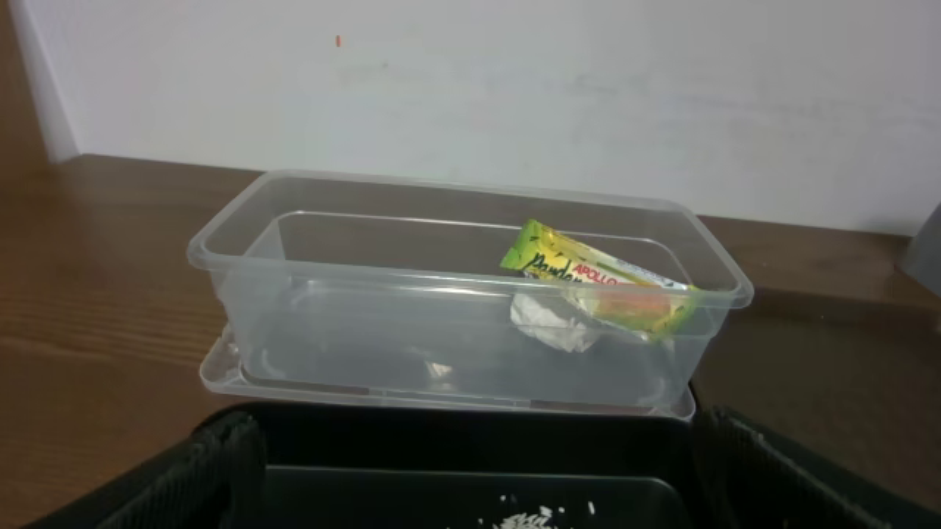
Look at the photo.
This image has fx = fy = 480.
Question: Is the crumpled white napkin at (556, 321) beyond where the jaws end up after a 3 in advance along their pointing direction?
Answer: Yes

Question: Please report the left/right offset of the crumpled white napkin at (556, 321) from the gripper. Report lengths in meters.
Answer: 0.047 right

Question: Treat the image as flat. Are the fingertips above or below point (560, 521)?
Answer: Above

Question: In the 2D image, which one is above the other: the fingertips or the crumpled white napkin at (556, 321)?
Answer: The crumpled white napkin at (556, 321)

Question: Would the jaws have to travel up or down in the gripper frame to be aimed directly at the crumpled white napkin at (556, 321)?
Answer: down

